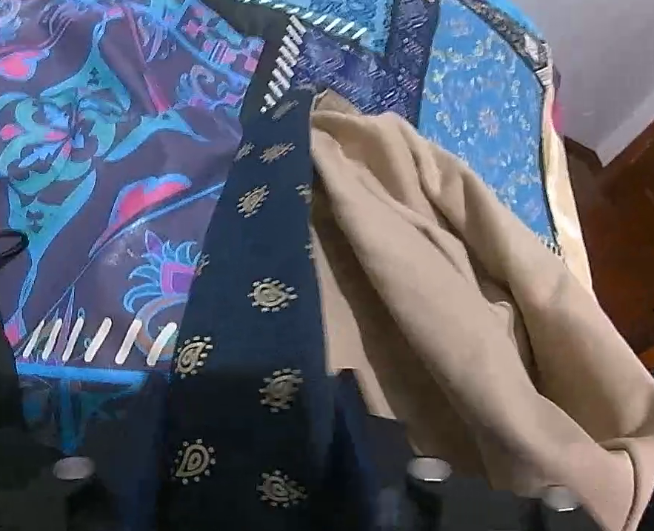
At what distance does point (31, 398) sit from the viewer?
108 mm

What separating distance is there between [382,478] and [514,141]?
422 mm

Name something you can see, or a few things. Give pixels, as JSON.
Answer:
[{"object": "round silver pin", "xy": [74, 468]}]

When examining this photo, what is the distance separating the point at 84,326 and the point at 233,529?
0.236 feet

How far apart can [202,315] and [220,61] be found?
181mm

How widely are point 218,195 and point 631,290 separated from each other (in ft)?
6.454

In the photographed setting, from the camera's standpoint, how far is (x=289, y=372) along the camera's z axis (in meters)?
0.105

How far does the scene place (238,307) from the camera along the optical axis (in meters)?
0.116

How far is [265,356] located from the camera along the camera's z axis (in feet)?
0.351

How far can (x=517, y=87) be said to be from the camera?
428 millimetres

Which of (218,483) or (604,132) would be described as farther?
(604,132)

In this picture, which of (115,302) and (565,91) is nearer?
(115,302)

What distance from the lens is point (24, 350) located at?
0.390 feet

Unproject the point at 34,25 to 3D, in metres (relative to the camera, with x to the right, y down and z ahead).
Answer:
(-0.144, -0.126, 0.173)

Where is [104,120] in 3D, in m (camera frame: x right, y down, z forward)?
(-0.092, -0.062, 0.168)

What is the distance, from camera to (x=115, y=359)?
0.372ft

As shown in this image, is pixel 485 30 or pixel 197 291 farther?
pixel 485 30

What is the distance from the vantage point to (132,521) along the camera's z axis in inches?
2.38
